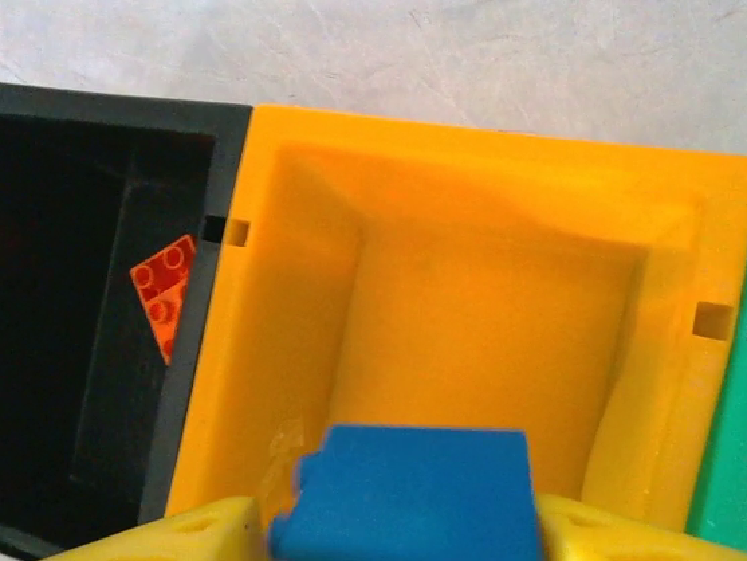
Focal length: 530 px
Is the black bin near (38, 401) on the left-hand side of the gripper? Yes
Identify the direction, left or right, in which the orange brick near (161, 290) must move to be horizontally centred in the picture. Right
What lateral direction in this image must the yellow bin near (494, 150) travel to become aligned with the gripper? Left
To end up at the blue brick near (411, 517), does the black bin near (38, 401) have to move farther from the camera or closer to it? Closer
